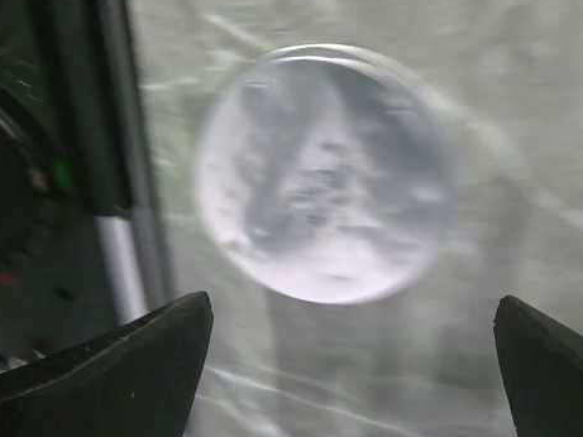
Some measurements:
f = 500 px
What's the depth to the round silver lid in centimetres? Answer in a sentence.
The camera is 16.8 cm from the round silver lid.

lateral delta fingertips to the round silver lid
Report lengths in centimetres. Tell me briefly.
Estimate: 0.9 cm to the left.

